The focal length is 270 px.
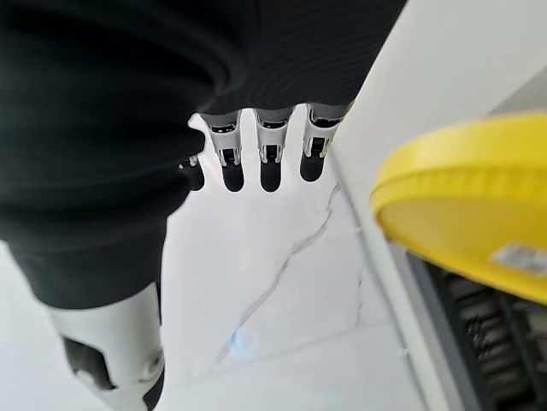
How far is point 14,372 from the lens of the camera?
0.455 m

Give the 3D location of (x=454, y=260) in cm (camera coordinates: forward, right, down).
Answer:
(24.1, 17.4, 3.7)

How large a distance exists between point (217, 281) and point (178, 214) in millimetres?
140

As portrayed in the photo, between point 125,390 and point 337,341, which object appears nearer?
point 125,390

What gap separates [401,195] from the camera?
6.45 inches

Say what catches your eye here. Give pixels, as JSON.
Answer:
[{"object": "yellow plate", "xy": [465, 205]}]

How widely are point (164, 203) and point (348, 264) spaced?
0.438 m

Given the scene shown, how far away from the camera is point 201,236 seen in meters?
0.483

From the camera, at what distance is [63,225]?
0.052 m

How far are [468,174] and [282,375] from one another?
42.7 cm

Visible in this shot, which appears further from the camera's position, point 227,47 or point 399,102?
point 399,102

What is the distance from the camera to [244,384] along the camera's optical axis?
1.450ft

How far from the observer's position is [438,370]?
0.350 meters

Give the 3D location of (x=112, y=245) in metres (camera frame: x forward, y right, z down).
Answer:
(0.058, -0.032, 0.006)

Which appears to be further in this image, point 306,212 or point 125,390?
point 306,212

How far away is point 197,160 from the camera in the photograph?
0.154m

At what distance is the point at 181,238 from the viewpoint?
0.484 meters

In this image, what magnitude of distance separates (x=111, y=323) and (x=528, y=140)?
5.71 inches
